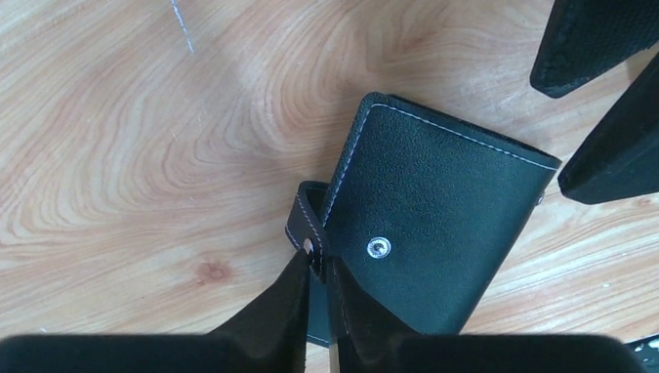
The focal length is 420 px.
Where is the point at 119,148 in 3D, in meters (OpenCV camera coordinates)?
(-0.085, -0.015, 0.169)

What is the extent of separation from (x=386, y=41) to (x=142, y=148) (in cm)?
10.4

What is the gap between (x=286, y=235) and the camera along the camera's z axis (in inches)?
7.18

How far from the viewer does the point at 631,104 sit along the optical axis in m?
0.068

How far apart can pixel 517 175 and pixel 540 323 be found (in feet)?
0.293

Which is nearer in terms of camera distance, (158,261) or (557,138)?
(557,138)

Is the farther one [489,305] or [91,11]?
[489,305]

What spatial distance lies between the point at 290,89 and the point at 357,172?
1.62 inches

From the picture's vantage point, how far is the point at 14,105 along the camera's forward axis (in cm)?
16.3

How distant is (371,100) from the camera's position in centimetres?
14.4

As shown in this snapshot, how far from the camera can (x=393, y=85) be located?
160 mm

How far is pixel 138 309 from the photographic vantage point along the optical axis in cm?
19.6

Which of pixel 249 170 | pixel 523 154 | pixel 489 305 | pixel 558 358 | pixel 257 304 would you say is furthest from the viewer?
pixel 489 305

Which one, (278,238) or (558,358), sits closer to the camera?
(558,358)

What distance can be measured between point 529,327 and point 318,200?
0.399ft

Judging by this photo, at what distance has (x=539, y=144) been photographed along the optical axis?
0.168m

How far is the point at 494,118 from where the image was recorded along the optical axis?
164mm

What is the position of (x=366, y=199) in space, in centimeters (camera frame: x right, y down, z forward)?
(1.4, 0.5, 15.4)

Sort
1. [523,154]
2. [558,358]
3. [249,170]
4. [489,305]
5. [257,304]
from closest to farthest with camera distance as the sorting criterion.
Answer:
[558,358]
[257,304]
[523,154]
[249,170]
[489,305]

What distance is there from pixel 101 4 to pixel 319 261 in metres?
0.119

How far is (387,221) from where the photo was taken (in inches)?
6.18

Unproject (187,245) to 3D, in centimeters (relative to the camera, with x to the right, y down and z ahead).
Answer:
(-6.3, 2.6, 18.4)

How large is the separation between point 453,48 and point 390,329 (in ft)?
0.368
